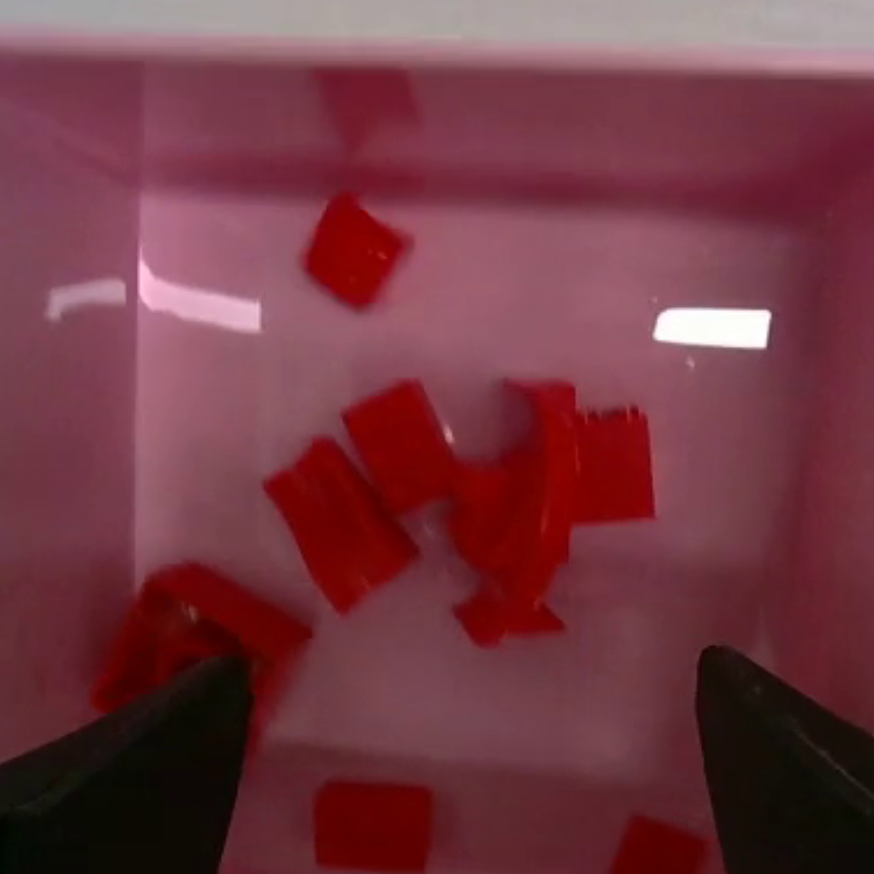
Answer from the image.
Is the small red lego at x=350, y=255 sitting left or right of the narrower pink bin at x=108, y=346 in the photo? right
Check this for me: is the small red lego at x=350, y=255 wider than 3 centimetres? Reply YES or NO. NO
